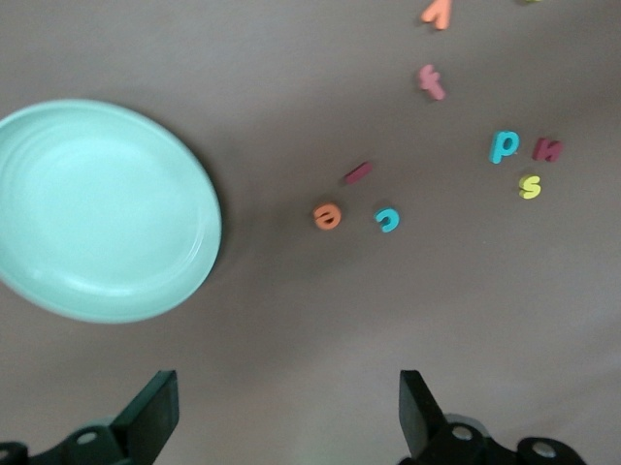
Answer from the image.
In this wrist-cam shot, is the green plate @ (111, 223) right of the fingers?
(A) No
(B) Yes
A
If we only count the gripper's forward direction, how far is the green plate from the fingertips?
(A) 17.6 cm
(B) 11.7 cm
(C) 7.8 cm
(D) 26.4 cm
A
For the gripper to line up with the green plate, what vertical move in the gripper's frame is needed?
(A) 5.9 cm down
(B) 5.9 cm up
B
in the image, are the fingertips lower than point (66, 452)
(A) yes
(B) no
B
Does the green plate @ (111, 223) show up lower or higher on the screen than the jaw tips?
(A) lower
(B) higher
B
